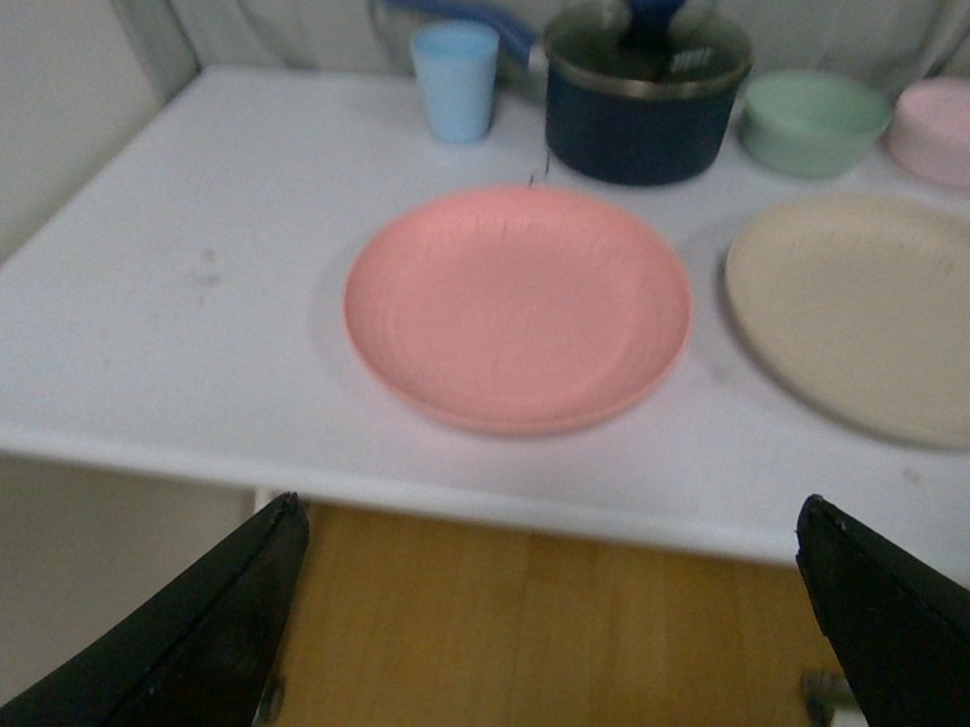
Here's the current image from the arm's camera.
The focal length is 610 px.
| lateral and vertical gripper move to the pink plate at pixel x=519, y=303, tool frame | right 1 inch / down 4 inches |
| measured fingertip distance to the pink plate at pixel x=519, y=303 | 13 inches |
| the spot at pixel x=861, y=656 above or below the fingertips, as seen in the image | below |
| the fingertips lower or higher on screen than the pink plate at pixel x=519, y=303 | lower |
